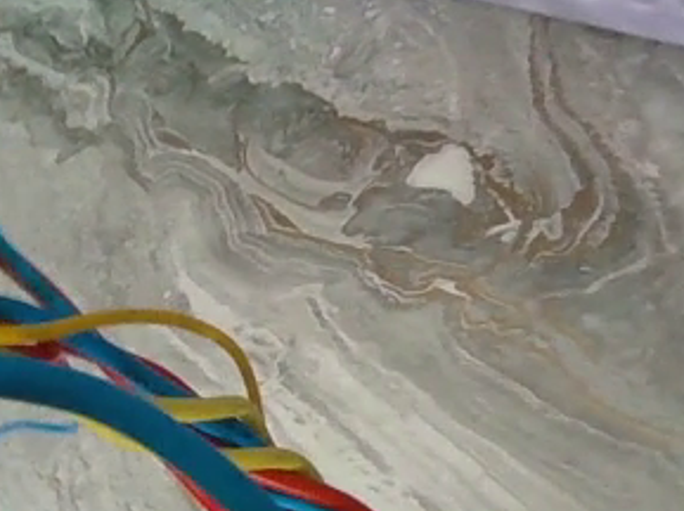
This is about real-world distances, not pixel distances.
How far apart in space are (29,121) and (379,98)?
12.9 centimetres

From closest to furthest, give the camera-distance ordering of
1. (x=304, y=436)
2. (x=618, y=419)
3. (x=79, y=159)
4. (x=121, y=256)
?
(x=618, y=419)
(x=304, y=436)
(x=121, y=256)
(x=79, y=159)

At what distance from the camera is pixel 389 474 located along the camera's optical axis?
0.231 meters

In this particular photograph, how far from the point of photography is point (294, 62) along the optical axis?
306 mm

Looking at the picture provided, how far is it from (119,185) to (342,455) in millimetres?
122

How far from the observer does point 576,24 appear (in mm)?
280

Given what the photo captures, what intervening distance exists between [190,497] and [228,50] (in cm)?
15.2

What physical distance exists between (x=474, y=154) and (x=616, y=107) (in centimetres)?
4.3

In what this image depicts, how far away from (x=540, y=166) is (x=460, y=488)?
3.67 inches

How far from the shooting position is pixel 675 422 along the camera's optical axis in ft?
0.710

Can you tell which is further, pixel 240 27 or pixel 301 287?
pixel 240 27

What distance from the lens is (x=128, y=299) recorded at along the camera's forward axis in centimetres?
28.0

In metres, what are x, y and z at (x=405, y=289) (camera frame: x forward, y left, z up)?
(0.254, -0.018, -0.009)

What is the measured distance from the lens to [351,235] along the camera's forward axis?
267mm

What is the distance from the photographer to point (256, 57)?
31.2cm

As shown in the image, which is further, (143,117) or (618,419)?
(143,117)

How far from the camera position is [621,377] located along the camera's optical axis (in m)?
0.225

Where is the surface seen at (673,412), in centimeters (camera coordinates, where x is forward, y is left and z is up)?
(21.7, -7.9, -3.7)

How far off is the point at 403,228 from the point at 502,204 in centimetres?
2.9

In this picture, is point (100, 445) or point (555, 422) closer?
point (555, 422)

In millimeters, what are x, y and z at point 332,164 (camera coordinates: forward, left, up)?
(282, 3, 28)

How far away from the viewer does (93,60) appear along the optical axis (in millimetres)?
335

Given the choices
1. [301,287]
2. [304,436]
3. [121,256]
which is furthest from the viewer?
[121,256]
